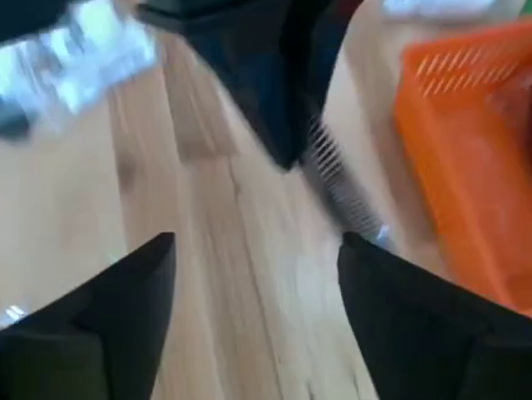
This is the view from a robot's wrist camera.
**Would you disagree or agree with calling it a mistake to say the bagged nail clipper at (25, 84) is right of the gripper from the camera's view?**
agree

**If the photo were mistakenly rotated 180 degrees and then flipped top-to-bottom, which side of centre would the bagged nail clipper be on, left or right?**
right

